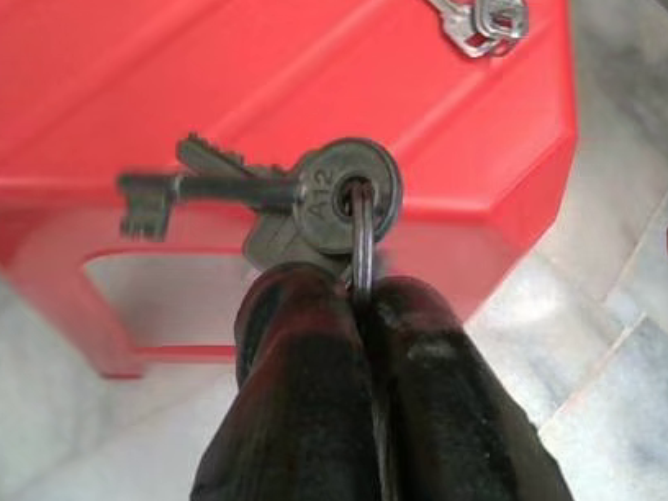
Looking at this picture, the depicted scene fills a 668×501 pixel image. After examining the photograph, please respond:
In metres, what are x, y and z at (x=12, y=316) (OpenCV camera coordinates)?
(-0.329, 0.068, 0.667)

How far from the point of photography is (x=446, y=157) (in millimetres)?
260

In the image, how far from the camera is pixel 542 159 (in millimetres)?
264

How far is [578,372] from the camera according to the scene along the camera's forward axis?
71.0cm

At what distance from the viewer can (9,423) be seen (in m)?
0.64

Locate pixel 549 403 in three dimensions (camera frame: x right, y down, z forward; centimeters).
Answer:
(22.6, 16.1, 69.9)

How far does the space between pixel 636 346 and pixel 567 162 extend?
525 mm

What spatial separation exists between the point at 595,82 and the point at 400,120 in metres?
0.63

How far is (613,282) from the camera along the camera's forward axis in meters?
0.74

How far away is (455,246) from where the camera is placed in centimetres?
27.3

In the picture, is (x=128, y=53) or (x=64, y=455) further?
(x=64, y=455)

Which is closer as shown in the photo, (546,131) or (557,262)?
(546,131)

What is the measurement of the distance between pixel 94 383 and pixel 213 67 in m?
0.48

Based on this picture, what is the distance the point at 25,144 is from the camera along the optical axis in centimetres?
24.9

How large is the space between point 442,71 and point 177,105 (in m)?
0.11

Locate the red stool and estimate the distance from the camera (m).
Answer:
[121, 5], 0.267 m

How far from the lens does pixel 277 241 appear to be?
109 mm

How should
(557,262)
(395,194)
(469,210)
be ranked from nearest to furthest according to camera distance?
1. (395,194)
2. (469,210)
3. (557,262)

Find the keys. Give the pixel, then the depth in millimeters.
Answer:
(262, 192), 114 millimeters
